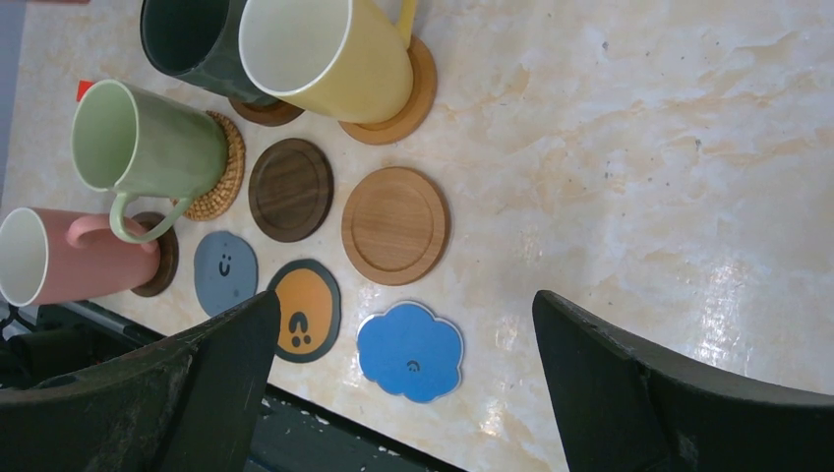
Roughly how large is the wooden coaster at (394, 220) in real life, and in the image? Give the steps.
True size ≈ 9.0 cm
Edge pixels: (359, 271), (431, 182)
Size in pixels = √((431 - 359)² + (271 - 182)²) = 114 px
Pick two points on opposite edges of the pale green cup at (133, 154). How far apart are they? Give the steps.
True size ≈ 9.7 cm
Edge pixels: (95, 190), (185, 106)
Size in pixels = √((185 - 95)² + (190 - 106)²) = 123 px
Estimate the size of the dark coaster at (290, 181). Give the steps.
True size ≈ 8.8 cm
Edge pixels: (291, 139), (291, 241)
Size in pixels = 241 - 139 = 102 px
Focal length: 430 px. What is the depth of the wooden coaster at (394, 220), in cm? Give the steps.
Distance from the camera = focal length · true size / size in pixels = 430 · 9.0 / 114 = 33.9 cm
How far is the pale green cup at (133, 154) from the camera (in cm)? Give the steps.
Distance from the camera = focal length · true size / size in pixels = 430 · 9.7 / 123 = 33.9 cm
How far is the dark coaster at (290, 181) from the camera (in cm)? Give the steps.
Distance from the camera = focal length · true size / size in pixels = 430 · 8.8 / 102 = 37.1 cm
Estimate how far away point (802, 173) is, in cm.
22.9
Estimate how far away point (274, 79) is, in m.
0.255
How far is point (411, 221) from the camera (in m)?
0.317
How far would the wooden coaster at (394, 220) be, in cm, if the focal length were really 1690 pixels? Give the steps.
Distance from the camera = focal length · true size / size in pixels = 1690 · 9.0 / 114 = 133.4 cm
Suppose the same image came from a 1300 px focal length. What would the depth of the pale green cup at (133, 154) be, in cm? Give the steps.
Distance from the camera = focal length · true size / size in pixels = 1300 · 9.7 / 123 = 102.5 cm
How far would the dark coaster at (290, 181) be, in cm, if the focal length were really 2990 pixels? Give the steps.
Distance from the camera = focal length · true size / size in pixels = 2990 · 8.8 / 102 = 258.0 cm
